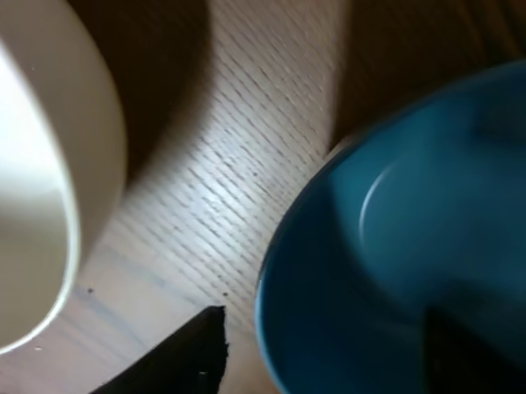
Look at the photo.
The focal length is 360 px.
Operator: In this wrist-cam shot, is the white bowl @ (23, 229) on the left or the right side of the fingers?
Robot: left
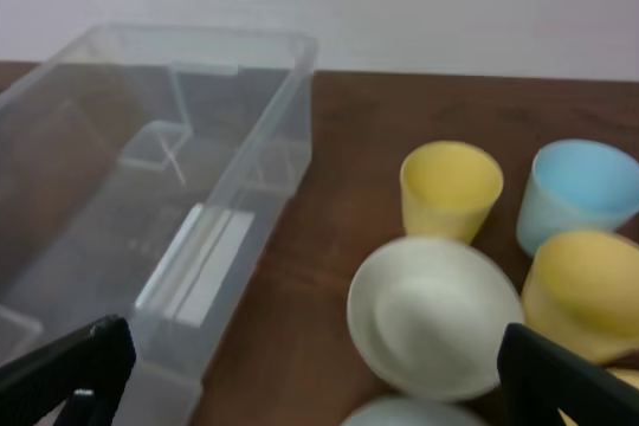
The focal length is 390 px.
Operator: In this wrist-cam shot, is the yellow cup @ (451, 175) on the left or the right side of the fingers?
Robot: right
